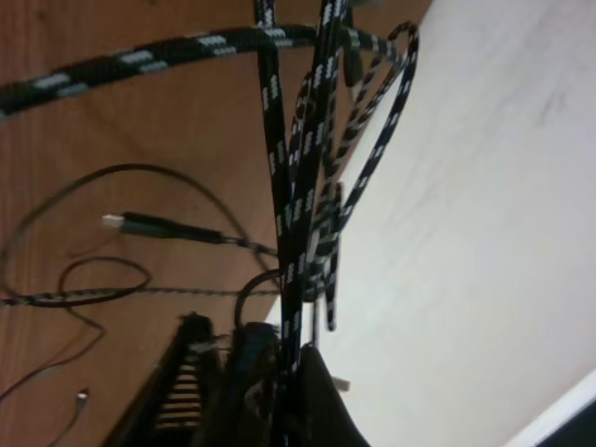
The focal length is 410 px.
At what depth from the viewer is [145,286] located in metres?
0.434

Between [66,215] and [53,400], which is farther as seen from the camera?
[53,400]

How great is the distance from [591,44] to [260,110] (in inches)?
12.24

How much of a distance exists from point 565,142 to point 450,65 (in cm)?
14.7

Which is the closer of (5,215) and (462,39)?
(5,215)

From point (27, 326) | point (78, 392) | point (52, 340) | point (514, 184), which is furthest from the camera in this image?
point (78, 392)

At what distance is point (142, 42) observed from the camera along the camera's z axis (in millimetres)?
268

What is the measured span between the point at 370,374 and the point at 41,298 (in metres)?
0.434

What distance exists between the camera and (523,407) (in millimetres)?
459

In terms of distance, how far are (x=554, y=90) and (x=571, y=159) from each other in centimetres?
7.0

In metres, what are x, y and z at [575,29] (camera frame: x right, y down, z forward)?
(0.260, -0.182, 0.381)

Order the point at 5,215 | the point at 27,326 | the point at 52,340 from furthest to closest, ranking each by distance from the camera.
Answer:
the point at 52,340
the point at 27,326
the point at 5,215

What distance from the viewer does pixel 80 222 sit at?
325 millimetres

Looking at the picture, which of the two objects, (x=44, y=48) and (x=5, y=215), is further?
(x=5, y=215)

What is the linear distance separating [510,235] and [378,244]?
166 millimetres

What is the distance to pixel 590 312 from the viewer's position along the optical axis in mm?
404

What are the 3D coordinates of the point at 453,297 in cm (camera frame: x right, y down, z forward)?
(18.8, 8.9, 49.4)

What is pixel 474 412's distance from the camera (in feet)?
1.630

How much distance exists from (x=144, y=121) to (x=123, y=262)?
0.481 feet

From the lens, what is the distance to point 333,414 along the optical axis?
2.53 inches

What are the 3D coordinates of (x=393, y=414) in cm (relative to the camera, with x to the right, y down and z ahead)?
(13.4, 26.9, 57.5)

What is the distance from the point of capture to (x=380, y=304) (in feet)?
1.850

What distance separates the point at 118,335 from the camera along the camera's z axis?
0.454 meters
